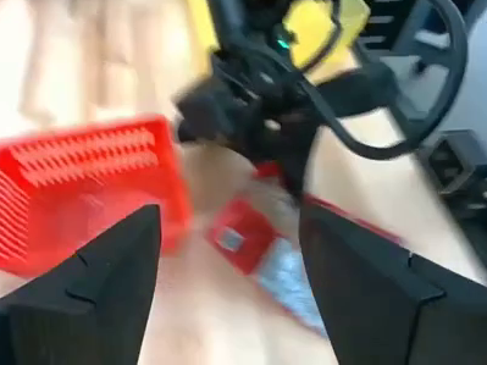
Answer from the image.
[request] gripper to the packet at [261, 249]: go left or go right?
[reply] Right.
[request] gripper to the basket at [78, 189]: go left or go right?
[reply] Left.
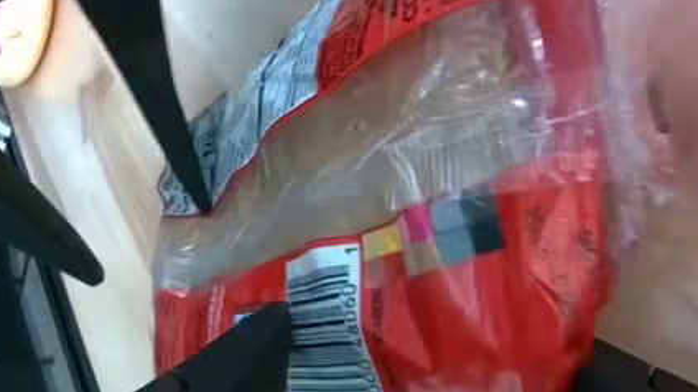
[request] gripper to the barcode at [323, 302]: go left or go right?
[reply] Left.
